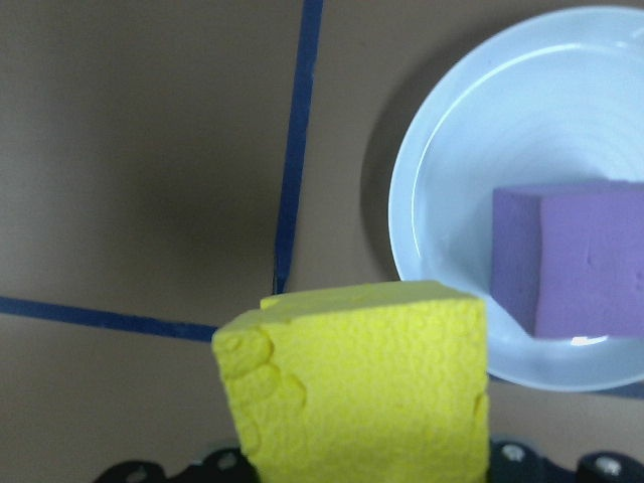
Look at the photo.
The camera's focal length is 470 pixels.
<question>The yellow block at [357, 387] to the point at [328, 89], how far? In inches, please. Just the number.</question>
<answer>7</answer>
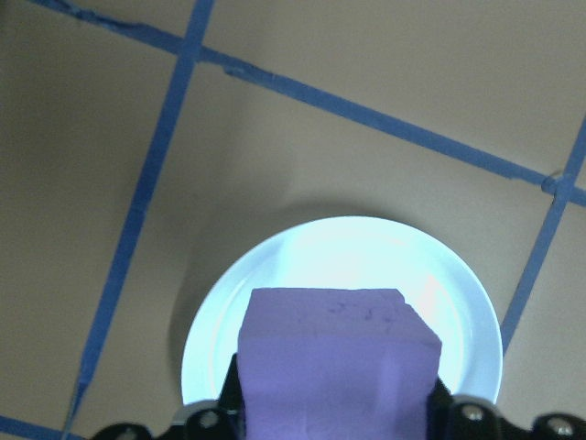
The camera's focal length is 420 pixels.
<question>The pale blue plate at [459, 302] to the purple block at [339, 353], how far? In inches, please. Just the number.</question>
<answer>7</answer>
